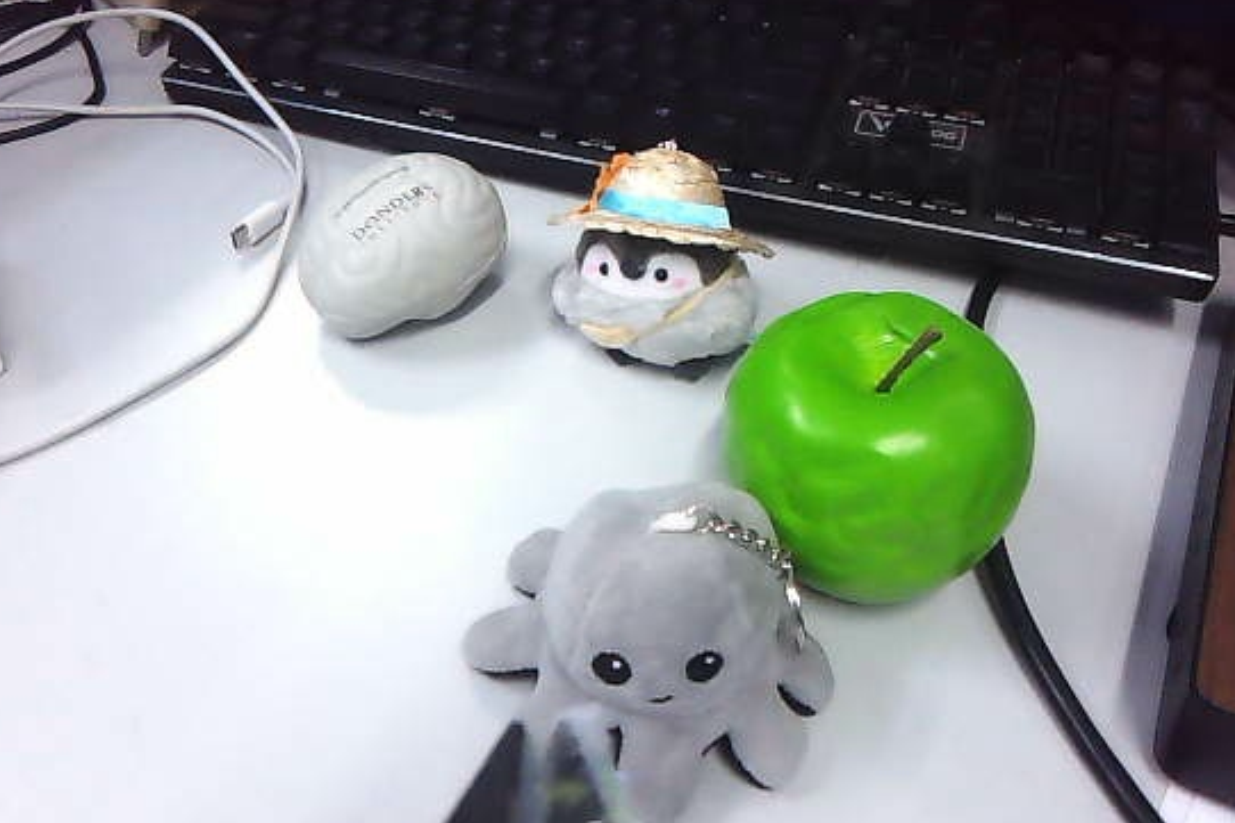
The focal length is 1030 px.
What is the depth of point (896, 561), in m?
0.255
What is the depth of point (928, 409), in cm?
24.8
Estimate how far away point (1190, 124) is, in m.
0.386
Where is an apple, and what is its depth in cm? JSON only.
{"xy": [880, 422], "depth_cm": 24.7}
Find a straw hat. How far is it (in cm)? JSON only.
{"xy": [652, 194], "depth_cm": 32.5}
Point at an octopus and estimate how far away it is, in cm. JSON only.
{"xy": [657, 623], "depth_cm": 22.6}
